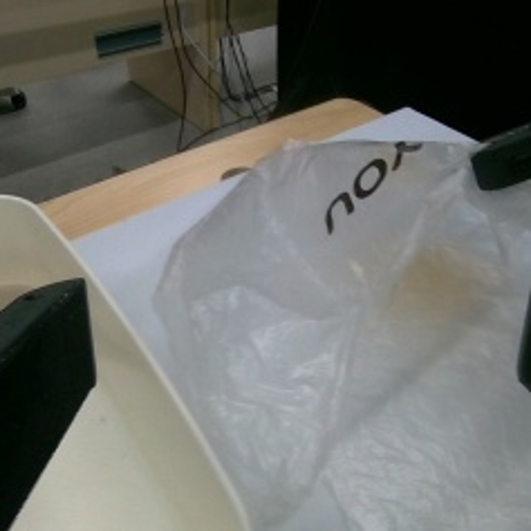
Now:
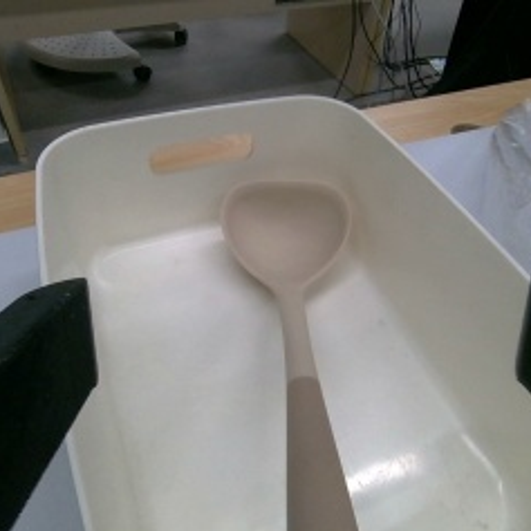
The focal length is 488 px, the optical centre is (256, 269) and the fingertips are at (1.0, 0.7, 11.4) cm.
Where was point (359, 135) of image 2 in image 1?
[40, 229]
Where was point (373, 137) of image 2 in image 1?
[49, 231]
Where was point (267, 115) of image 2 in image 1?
out of view
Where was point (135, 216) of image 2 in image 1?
out of view
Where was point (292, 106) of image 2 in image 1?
out of view
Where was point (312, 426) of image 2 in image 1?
out of view
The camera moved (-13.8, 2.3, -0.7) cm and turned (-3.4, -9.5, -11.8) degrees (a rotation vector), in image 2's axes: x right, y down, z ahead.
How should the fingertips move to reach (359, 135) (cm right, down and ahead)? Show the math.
In image 1: (40, 229)
Lens distortion: small
Corrected for the turn = (40, 229) rotated by (3.4, 9.5, 11.8) degrees = (144, 169)
Disparity in x = 144 - 359 = -215 px
Pixels from centre = 144 - 256 = -112 px
Depth = (focal length * move right - pixels from centre * move ahead) / disparity = (488 * (-13.8) - (-112) * (-0.7)) / (-215) = (-6734.4 - 78.4) / (-215) = -6812.8 / (-215) = 31.7 cm
Right of the camera = (x - centre x) * depth / focal length = (359 - 256) * 31.7 / 488 = 6.7 cm
Down from the camera = (y - centre y) * depth / focal length = (135 - 269) * 31.7 / 488 = -8.7 cm
Offset = (right, down, depth) - fingertips = (6.7, -8.7, 31.7) - (1.0, 0.7, 11.4) = (5.7, -9.4, 20.3) cm
Between the fingers? no
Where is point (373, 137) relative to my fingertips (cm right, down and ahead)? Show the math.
In image 1: (49, 231)
Lens distortion: small
Corrected for the turn = (49, 231) rotated by (3.4, 9.5, 11.8) degrees = (151, 173)
Disparity in x = 151 - 373 = -222 px
Pixels from centre = 151 - 256 = -105 px
Depth = (focal length * move right - pixels from centre * move ahead) / disparity = (488 * (-13.8) - (-105) * (-0.7)) / (-222) = (-6734.4 - 73.5) / (-222) = -6807.9 / (-222) = 30.7 cm
Right of the camera = (x - centre x) * depth / focal length = (373 - 256) * 30.7 / 488 = 7.4 cm
Down from the camera = (y - centre y) * depth / focal length = (137 - 269) * 30.7 / 488 = -8.3 cm
Offset = (right, down, depth) - fingertips = (7.4, -8.3, 30.7) - (1.0, 0.7, 11.4) = (6.4, -9.0, 19.3) cm
Between the fingers? no
